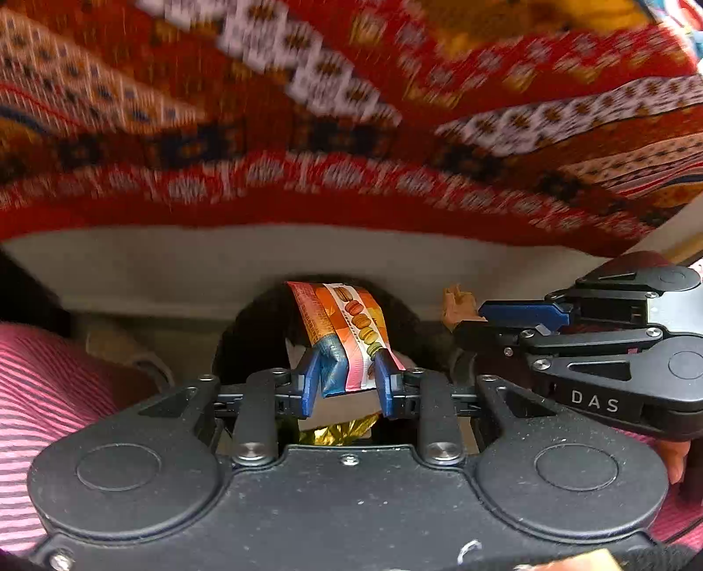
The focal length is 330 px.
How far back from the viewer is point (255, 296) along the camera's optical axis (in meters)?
0.467

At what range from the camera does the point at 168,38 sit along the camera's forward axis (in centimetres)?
9.6

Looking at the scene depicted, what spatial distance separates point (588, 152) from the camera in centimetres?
16.9

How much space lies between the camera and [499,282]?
18.82 inches

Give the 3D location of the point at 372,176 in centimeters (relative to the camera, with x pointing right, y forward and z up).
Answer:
(1.5, 20.4, 6.4)

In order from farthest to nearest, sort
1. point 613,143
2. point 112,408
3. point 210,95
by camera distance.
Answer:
point 112,408 → point 613,143 → point 210,95

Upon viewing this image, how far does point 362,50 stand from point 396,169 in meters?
0.087

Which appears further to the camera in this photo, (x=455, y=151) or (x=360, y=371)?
(x=455, y=151)

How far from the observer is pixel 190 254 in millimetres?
362

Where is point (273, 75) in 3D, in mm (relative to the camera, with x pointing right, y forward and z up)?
(-35, 130, 94)

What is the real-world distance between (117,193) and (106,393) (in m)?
0.147

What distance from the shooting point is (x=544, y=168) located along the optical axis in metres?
0.188

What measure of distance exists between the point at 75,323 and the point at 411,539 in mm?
694

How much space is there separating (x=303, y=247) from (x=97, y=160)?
245mm

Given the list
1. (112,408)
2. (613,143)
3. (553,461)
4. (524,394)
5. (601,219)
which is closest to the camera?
(553,461)

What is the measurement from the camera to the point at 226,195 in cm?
19.5

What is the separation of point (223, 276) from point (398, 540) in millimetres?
416

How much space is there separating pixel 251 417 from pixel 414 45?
0.157 meters

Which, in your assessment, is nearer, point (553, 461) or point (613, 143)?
point (553, 461)

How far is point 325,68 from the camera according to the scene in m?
0.131

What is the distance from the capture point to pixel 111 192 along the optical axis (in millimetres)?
175

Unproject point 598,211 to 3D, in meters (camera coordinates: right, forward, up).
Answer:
(0.224, 0.229, 0.059)

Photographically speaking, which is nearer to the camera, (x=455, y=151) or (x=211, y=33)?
(x=211, y=33)
